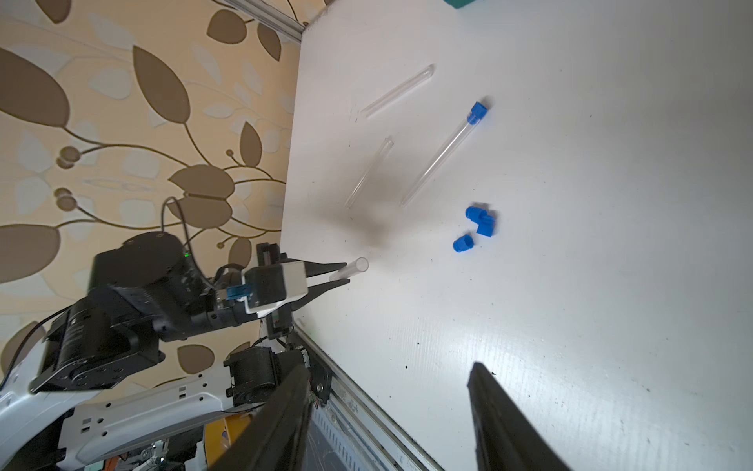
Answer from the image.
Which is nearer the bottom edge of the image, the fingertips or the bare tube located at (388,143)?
The fingertips.

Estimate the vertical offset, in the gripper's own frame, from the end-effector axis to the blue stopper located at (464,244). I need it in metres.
0.060 m down.

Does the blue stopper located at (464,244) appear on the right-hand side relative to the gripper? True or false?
True.

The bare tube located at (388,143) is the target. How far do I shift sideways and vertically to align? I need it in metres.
0.006 m to the right / 0.016 m up.

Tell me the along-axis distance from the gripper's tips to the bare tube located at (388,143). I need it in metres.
0.375 m.

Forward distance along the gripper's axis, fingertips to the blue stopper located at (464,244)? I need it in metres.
0.201 m.

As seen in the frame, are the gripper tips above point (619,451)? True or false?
True.

